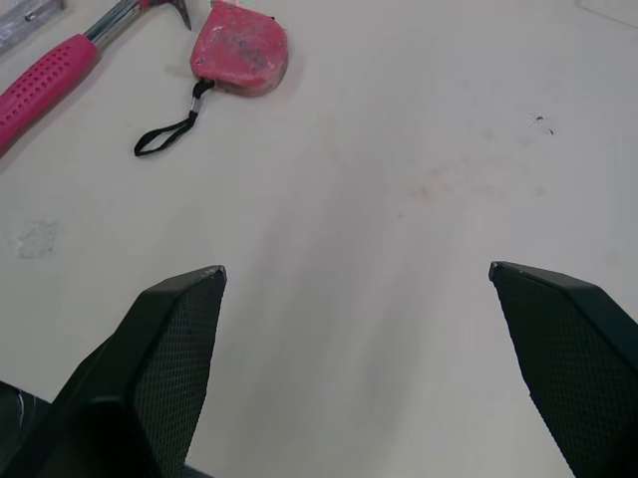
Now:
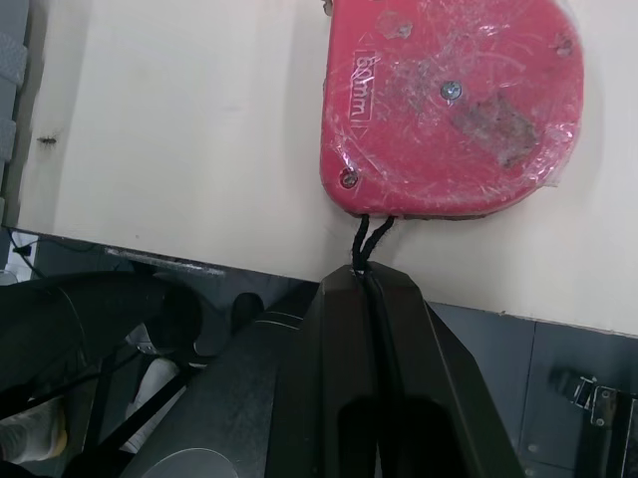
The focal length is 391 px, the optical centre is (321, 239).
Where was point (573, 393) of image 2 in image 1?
out of view
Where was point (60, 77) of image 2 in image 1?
out of view
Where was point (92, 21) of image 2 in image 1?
out of view
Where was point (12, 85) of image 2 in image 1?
out of view
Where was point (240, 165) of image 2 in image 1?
out of view
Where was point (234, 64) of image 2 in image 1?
out of view
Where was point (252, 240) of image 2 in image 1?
out of view
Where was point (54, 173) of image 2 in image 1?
out of view
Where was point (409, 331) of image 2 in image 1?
on the gripper
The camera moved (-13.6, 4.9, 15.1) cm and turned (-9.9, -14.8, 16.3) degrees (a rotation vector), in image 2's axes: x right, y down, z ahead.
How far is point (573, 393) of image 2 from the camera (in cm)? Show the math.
In image 1: out of view, so can't triangulate
Depth ≈ 71.3 cm
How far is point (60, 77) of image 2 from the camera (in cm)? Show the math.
In image 1: out of view, so can't triangulate
Depth ≈ 13.7 cm
